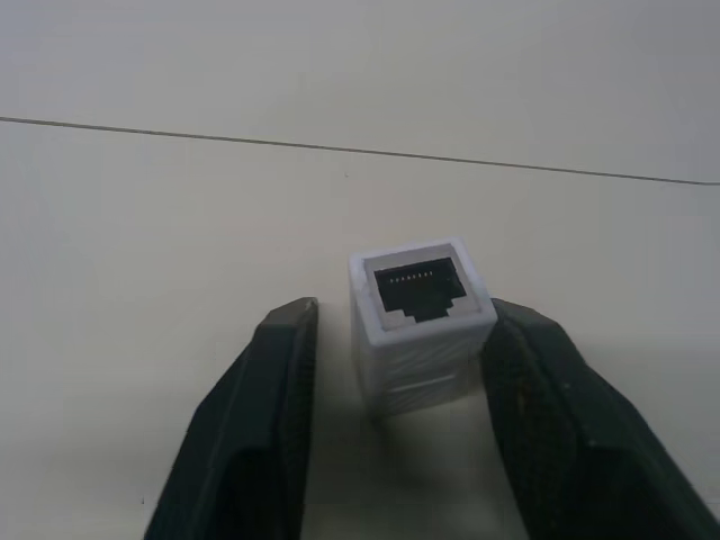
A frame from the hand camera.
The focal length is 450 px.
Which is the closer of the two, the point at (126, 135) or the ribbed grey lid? No ribbed grey lid visible.
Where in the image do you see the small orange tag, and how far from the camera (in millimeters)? Small orange tag not found.
